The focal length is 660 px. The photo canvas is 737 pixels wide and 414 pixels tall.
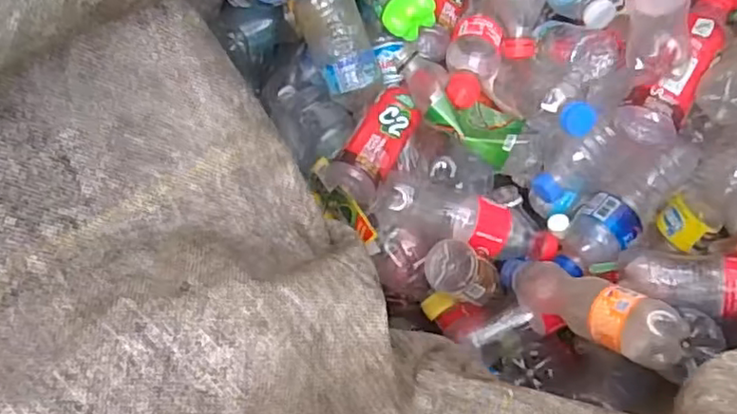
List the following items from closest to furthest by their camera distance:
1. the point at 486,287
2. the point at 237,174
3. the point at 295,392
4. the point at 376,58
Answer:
1. the point at 295,392
2. the point at 237,174
3. the point at 486,287
4. the point at 376,58

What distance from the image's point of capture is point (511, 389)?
1.645 ft

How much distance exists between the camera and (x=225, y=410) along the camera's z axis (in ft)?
1.30

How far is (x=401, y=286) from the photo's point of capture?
723 mm

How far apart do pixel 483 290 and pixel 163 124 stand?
0.33 meters

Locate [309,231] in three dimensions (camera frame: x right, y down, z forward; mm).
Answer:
(-44, 18, 502)

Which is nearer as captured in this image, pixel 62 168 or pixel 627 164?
pixel 62 168

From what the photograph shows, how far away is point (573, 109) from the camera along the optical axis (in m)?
0.60

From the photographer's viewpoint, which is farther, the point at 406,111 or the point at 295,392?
the point at 406,111

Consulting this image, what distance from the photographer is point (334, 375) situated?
16.84 inches

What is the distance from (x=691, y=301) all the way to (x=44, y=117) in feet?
1.76

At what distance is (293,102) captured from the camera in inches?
28.41

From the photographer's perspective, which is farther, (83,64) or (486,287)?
(486,287)

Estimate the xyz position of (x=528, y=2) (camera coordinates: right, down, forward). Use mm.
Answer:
(163, -208, 648)

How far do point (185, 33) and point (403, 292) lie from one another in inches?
14.98

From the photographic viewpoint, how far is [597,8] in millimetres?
637

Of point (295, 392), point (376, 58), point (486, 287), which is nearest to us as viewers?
point (295, 392)

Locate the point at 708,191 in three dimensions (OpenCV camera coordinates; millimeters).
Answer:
(342, -16, 647)

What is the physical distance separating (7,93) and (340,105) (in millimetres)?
358

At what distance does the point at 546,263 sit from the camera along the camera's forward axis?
622 millimetres

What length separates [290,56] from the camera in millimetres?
795

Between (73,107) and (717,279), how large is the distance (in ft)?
1.77

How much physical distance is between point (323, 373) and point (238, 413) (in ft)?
0.19
